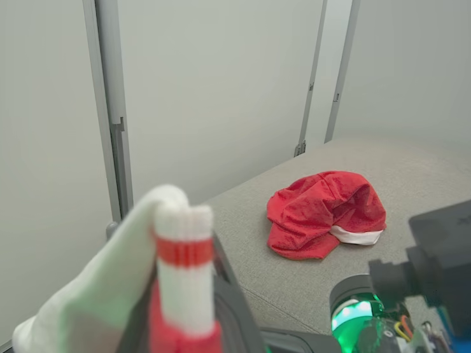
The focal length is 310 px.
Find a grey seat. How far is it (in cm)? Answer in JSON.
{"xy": [423, 178], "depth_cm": 72.1}
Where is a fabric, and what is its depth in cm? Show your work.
Location: (327, 207)
Edge pixels: (271, 229), (379, 199)
Span in pixels = sqrt((379 - 271)^2 + (229 - 199)^2) = 112 px
Actual span ≈ 17.0 cm
Depth = focal length * actual span / span in pixels = 310 * 17.0 / 112 = 47.1 cm
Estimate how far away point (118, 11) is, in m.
0.620
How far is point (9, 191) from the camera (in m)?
0.574
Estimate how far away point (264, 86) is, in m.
1.106
